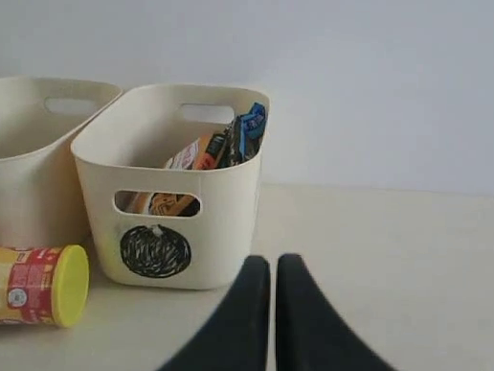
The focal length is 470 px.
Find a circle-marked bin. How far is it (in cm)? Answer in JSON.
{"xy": [130, 140], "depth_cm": 58.6}
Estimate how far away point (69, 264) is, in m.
0.417
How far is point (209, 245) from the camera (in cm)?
44.8
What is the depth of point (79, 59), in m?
0.621
